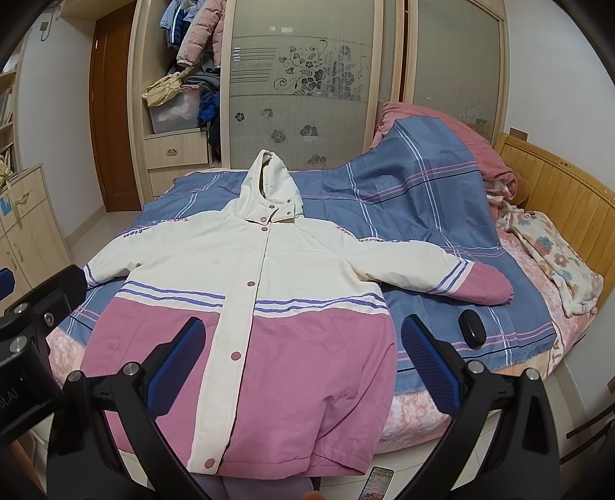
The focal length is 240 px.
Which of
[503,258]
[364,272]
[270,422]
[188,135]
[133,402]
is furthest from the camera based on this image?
[188,135]

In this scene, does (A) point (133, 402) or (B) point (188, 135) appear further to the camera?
(B) point (188, 135)

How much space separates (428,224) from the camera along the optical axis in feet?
2.419

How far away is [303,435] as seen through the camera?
0.658ft

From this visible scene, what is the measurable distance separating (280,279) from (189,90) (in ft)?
3.997

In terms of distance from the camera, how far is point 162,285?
1.278 feet

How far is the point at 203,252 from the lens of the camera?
49.1 cm

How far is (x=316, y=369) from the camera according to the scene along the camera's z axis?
281 millimetres

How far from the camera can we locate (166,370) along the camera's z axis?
0.226 feet

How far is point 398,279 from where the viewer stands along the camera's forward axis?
1.460ft

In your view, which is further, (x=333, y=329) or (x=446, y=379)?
(x=333, y=329)

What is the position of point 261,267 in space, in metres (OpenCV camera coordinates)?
(-0.087, 0.034, 0.479)

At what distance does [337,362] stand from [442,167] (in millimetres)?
742

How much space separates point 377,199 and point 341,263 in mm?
458

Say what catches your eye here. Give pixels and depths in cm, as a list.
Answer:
- small black case (471, 329): 35.5 cm
- blue plaid sheet (423, 185): 72.6 cm
- wardrobe (308, 77): 95.9 cm
- bunched-up quilt (442, 127): 74.7 cm

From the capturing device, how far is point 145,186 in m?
1.202

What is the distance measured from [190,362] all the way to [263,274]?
371 millimetres

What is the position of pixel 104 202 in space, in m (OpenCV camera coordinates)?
(-1.969, -0.477, 1.670)
